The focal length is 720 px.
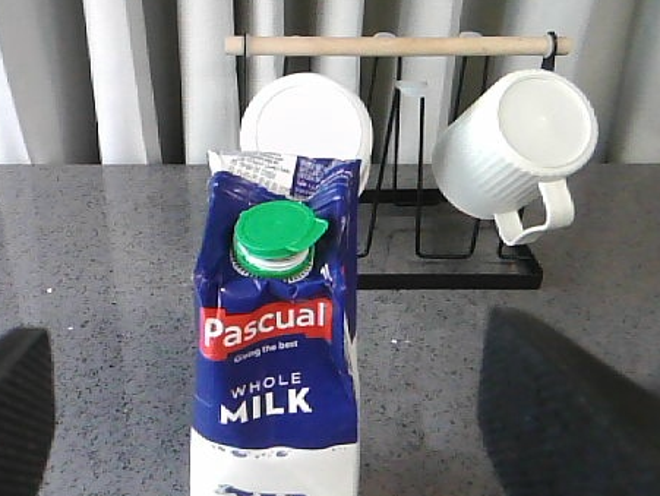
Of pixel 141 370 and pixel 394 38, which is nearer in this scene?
pixel 141 370

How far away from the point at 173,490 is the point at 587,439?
0.35m

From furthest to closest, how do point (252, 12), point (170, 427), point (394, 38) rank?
point (252, 12) → point (394, 38) → point (170, 427)

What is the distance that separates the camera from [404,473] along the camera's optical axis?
0.42 metres

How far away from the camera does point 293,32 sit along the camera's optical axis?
61.5 centimetres

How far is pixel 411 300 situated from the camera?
54.0cm

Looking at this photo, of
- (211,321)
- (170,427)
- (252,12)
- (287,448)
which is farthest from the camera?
(252,12)

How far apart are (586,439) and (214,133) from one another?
616 millimetres

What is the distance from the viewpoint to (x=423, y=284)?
55.0 centimetres

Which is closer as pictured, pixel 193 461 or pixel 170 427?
pixel 193 461

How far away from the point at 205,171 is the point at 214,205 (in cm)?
41.9

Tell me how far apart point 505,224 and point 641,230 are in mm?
186

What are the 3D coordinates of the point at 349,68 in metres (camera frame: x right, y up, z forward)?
(0.017, 0.154, 0.604)

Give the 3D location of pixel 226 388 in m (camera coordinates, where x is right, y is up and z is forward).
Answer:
(-0.038, -0.051, 0.268)

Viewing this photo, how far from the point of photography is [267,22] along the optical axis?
1.933 ft

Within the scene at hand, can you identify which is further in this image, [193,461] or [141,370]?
[141,370]

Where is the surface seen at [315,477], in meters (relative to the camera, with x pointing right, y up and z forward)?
(-0.006, -0.092, 0.299)

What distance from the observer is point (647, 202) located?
68.4 cm

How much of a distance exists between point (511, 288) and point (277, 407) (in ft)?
1.05

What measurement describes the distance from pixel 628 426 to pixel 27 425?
0.07 metres

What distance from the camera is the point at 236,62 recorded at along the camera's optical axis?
616 millimetres

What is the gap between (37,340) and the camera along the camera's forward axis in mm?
98

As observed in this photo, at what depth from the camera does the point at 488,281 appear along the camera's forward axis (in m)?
0.55
